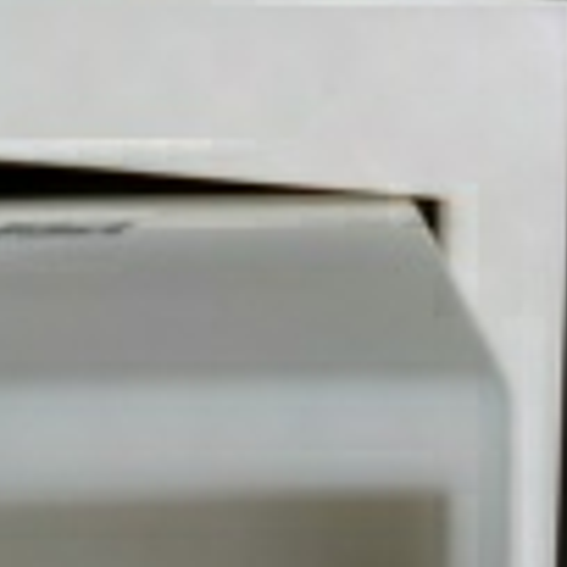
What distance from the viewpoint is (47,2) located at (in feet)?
0.496

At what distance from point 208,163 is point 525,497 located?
63 mm

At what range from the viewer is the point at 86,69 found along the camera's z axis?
0.496ft

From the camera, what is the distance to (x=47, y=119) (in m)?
0.152

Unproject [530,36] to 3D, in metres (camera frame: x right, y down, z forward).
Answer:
(0.042, -0.024, 0.145)

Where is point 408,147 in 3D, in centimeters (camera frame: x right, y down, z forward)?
(2.1, -1.3, 14.7)

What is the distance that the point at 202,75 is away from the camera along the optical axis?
0.150 m

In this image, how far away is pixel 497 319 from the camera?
14.7 centimetres

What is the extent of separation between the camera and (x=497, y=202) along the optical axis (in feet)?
0.480

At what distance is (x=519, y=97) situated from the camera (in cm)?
14.5

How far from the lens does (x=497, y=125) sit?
5.74 inches

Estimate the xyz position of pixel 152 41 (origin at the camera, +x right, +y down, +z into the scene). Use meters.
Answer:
(-0.022, -0.023, 0.150)

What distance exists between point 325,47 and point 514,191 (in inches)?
1.38

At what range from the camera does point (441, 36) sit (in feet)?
0.479
